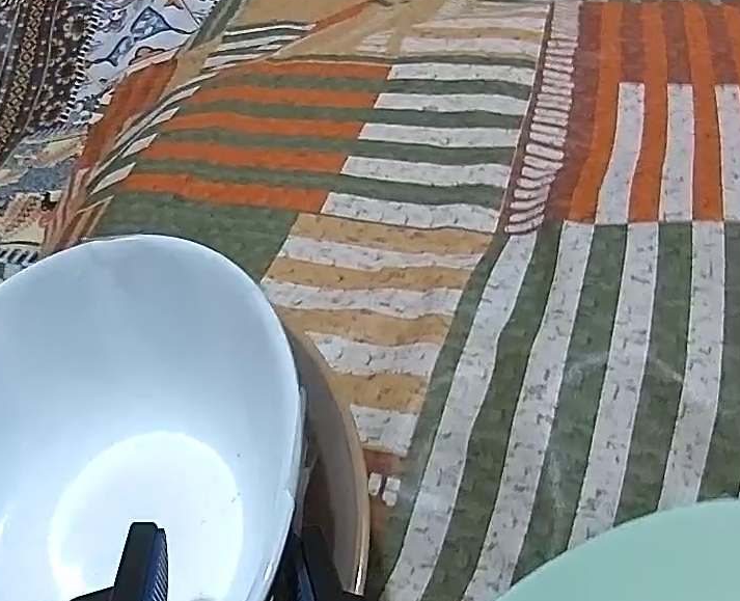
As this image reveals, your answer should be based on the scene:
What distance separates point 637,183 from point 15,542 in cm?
24.9

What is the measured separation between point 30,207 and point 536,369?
0.509 m

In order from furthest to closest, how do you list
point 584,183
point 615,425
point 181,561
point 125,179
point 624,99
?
point 125,179
point 624,99
point 584,183
point 615,425
point 181,561

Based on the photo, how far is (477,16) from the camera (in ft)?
1.149

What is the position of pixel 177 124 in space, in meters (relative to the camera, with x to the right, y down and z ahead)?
(-0.102, -0.100, 0.338)

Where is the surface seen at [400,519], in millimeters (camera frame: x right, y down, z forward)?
(10, 62, 177)

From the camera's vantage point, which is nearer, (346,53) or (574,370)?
(574,370)

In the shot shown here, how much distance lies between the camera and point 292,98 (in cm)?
33.0

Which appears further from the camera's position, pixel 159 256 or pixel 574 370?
pixel 574 370

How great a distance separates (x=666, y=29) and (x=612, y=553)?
10.98 inches

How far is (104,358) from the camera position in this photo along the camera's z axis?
0.556ft

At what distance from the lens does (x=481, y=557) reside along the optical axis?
164 mm

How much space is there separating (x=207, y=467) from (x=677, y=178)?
0.645ft

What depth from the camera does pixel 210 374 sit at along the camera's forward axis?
0.511ft

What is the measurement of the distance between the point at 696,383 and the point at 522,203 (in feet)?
0.348

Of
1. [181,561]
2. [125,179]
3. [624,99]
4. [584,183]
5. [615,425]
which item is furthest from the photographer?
[125,179]

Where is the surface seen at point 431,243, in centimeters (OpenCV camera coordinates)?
(2.4, -2.2, 25.1)

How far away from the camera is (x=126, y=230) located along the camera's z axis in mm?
287

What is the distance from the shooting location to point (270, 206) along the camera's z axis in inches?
11.11

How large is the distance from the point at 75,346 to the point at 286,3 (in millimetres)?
475

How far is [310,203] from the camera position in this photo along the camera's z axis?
27.8cm

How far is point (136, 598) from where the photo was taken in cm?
8.6
